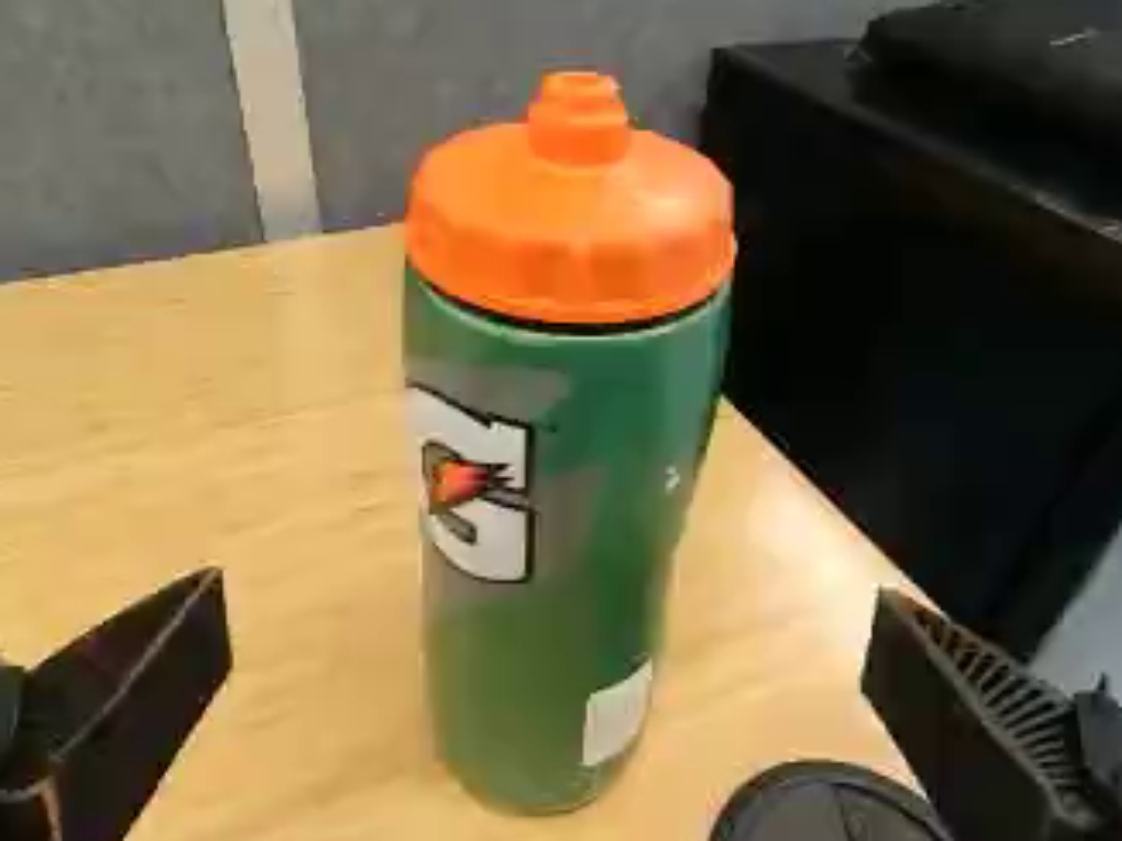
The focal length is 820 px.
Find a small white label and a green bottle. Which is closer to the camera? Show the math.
Small white label: pixel (619, 705), depth ≈ 23.0 cm
Green bottle: pixel (571, 248), depth ≈ 14.4 cm
Comparison: 14.4 < 23.0
Closer to the camera: green bottle
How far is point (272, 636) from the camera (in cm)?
31.0
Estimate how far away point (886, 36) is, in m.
0.61
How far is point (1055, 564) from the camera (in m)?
0.46
